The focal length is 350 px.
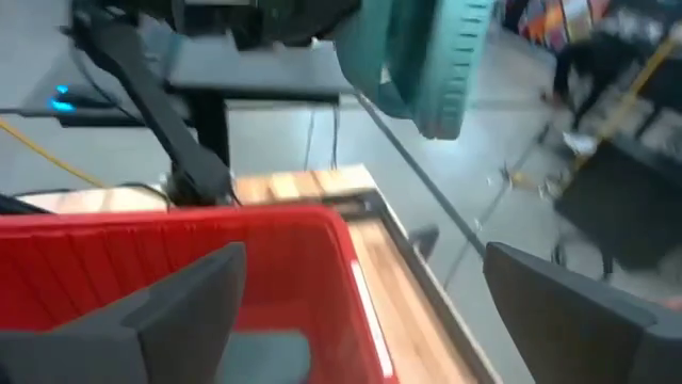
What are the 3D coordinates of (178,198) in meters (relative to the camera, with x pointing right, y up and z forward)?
(-0.269, -0.010, 0.576)

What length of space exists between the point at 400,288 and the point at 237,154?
185.4 centimetres

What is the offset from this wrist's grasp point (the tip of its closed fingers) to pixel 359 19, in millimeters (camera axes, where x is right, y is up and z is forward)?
(4, 132, 116)

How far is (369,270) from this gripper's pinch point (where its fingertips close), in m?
0.553

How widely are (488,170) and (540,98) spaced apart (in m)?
1.821

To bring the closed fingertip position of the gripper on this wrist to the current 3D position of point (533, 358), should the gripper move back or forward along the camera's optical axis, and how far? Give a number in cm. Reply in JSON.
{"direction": "back", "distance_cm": 2.4}

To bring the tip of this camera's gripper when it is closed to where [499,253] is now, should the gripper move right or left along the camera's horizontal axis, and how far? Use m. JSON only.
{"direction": "right", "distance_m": 0.036}

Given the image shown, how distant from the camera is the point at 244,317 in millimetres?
521

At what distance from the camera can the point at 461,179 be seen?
7.999 ft

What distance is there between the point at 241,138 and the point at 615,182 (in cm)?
230.9

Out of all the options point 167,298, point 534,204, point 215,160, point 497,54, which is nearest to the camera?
point 167,298

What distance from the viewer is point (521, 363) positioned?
1.448m

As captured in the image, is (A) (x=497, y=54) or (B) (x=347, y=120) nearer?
(B) (x=347, y=120)

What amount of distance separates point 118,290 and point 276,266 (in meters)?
0.201

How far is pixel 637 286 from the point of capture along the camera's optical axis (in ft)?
6.147

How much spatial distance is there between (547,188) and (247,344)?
2.625 meters

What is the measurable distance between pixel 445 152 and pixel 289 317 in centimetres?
241.5

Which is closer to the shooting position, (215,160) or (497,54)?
(215,160)

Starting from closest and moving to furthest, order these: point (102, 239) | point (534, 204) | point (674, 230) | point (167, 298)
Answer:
point (167, 298) < point (102, 239) < point (674, 230) < point (534, 204)

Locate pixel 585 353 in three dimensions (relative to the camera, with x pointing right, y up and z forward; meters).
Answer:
(0.051, -0.033, 0.070)

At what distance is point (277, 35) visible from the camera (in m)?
0.256

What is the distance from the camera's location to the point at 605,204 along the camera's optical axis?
6.512ft

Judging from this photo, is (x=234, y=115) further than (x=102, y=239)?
Yes

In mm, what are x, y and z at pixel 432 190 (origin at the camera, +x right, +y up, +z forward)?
(625, 16, 2283)

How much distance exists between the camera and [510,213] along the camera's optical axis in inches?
87.56

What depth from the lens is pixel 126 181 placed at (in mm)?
1865

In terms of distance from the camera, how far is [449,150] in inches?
107.33
